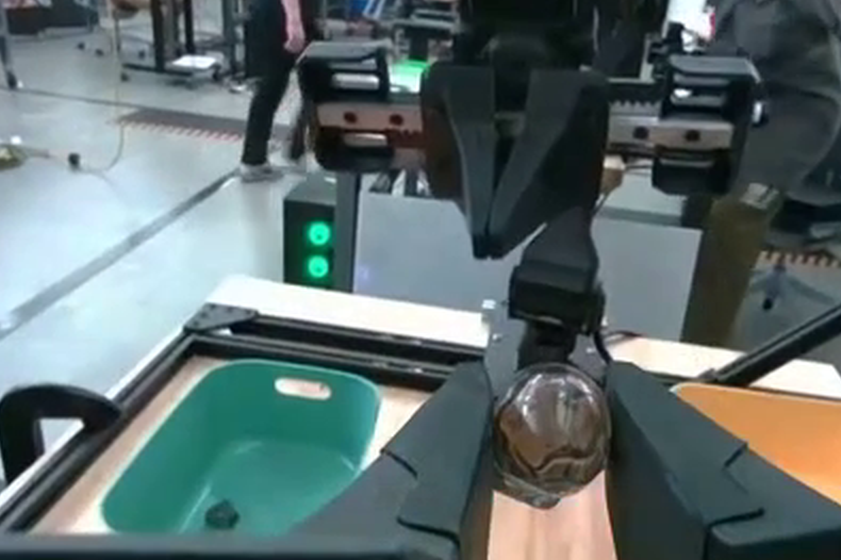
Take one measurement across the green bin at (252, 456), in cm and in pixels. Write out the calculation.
Real size ≈ 17.0 cm
Opposite edges: (146, 447), (366, 451)
Size in pixels = √((366 − 146)² + (451 − 447)²) = 220 px
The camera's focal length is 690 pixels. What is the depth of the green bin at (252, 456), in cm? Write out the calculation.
Depth = focal length × real size / size in pixels = 690 × 17.0 / 220 = 53.3 cm
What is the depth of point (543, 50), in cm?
28.8
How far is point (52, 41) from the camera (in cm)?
628.0
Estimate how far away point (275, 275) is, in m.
2.949
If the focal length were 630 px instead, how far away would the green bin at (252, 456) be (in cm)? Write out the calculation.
Depth = focal length × real size / size in pixels = 630 × 17.0 / 220 = 48.7 cm
